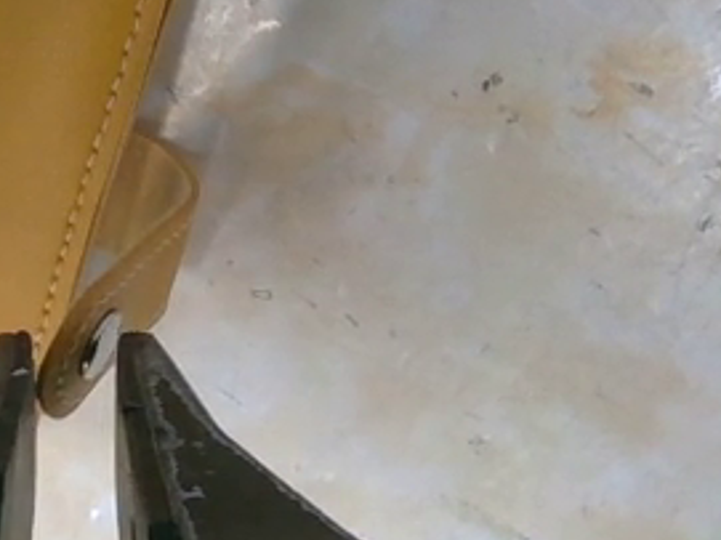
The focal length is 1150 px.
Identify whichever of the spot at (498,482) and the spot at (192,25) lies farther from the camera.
spot at (498,482)
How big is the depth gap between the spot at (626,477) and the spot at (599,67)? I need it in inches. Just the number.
1.0
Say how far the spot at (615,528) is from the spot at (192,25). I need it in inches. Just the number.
4.0
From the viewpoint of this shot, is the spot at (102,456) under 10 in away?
yes
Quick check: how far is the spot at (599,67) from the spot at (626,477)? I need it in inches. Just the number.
2.6
